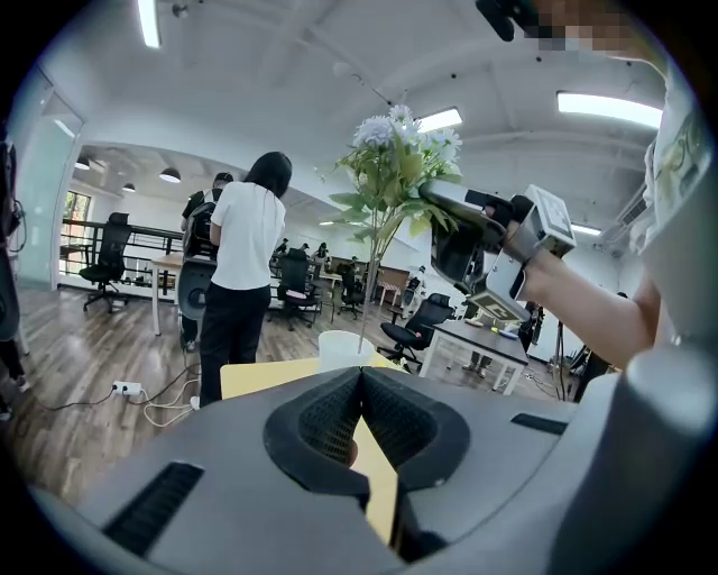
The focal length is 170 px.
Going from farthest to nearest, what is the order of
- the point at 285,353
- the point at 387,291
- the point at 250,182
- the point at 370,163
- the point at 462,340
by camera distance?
the point at 387,291 > the point at 285,353 > the point at 462,340 > the point at 250,182 > the point at 370,163

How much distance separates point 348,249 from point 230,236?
4912 millimetres

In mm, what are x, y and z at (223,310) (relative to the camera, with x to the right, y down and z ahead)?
(-672, 125, 699)

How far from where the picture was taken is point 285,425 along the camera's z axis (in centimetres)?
3.8

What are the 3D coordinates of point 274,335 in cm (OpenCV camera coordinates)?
(-109.4, 63.7, 197.3)

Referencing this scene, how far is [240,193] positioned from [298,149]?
133.65 inches

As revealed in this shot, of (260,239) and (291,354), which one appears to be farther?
(291,354)

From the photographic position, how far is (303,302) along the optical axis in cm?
234.5

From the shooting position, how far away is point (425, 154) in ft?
0.526

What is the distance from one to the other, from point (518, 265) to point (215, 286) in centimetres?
100.9

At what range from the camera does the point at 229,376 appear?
1.135ft

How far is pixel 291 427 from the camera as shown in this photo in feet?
0.125

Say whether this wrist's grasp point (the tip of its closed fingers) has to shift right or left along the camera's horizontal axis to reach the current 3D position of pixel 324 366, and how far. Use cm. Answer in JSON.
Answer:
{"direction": "left", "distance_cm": 8.5}

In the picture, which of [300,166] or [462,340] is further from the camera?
[300,166]

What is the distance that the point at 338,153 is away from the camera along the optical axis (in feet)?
10.640

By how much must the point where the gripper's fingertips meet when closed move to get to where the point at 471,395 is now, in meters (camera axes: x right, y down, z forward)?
(0.032, -0.014, -0.062)

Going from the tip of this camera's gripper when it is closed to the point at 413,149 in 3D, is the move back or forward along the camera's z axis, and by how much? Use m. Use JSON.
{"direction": "forward", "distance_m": 0.044}

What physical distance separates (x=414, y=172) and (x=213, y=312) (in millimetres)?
973

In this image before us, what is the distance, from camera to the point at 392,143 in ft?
0.500

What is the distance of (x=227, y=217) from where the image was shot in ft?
2.113

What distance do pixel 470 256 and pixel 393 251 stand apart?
550.1cm

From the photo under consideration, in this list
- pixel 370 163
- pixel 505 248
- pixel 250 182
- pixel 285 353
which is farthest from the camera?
pixel 285 353

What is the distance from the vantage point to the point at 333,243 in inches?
216.63

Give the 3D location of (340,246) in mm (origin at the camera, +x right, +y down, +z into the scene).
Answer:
(-659, -1271, 5476)

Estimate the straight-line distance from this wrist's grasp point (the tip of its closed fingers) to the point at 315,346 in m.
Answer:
2.103

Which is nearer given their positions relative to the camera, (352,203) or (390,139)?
(390,139)

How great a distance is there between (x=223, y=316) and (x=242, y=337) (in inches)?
8.05
